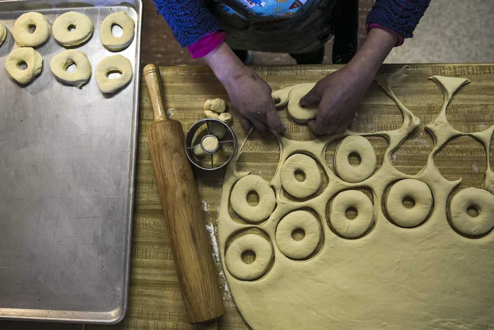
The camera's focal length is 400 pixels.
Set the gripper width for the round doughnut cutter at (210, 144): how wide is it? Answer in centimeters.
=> 9.1
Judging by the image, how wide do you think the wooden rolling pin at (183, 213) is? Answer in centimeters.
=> 5.6
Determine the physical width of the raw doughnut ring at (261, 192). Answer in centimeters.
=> 8.1
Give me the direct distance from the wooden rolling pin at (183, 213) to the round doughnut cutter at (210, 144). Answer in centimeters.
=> 12.0
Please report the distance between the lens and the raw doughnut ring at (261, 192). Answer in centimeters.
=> 69.5
